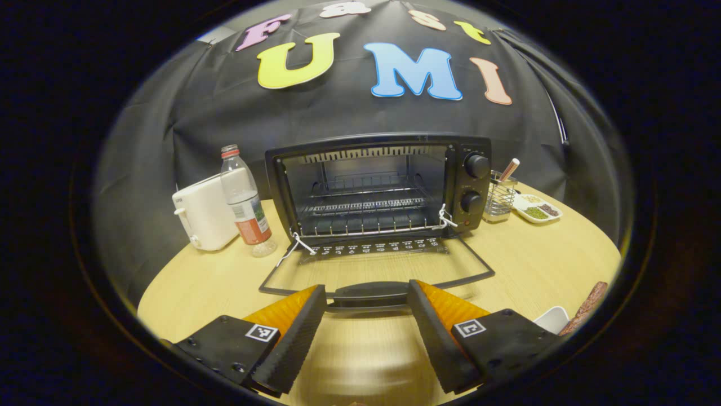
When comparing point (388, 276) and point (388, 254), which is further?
point (388, 254)

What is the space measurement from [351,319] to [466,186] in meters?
0.272

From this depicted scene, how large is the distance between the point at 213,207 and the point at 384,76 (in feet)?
2.224

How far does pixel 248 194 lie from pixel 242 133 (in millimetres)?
447

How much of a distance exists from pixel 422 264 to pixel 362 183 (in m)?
0.315

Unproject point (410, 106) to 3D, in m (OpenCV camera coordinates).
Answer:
(0.169, -0.388, 0.514)

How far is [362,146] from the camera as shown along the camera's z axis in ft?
0.761

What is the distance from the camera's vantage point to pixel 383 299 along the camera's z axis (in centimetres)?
16.5

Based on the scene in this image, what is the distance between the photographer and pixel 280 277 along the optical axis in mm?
252

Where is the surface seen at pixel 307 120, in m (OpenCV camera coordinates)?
(-0.180, -0.326, 0.523)

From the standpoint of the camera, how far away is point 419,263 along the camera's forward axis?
10.18 inches

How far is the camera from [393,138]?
22.5cm

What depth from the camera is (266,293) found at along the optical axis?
0.216m

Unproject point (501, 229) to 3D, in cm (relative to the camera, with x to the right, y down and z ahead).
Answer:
(30.3, 5.7, 30.0)

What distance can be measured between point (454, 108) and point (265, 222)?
0.722 meters

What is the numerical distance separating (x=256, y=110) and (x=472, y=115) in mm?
811

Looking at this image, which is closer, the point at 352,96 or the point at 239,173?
the point at 239,173

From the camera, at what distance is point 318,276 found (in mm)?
252

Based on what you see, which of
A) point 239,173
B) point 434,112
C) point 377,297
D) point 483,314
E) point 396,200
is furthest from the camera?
point 434,112

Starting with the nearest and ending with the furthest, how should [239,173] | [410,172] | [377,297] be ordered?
[377,297] → [239,173] → [410,172]

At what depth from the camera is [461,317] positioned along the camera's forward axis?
7.6 centimetres

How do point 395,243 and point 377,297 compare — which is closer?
point 377,297

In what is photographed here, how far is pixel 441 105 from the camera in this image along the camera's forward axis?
506mm
